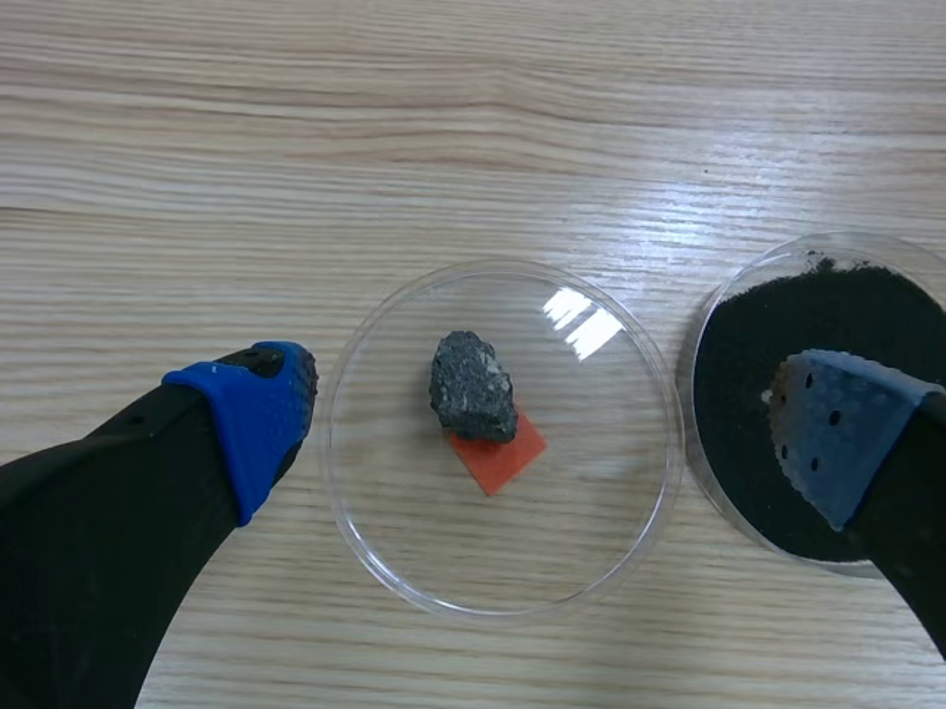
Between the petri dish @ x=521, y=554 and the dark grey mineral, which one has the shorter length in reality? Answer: the dark grey mineral
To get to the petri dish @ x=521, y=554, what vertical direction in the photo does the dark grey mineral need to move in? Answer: down
